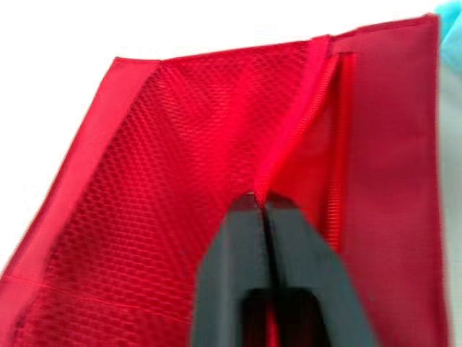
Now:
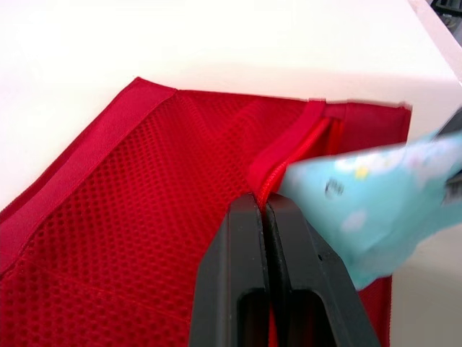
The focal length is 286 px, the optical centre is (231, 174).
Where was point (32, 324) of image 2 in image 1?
out of view
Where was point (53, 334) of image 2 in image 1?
out of view
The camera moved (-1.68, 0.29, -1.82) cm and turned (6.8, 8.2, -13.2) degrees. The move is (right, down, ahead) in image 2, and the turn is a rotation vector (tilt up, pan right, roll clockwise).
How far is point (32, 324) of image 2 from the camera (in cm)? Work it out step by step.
Match in image 1: out of view, so can't triangulate
Depth ≈ 9.1 cm
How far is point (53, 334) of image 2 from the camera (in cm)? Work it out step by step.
Match in image 1: out of view, so can't triangulate
Depth ≈ 8.9 cm
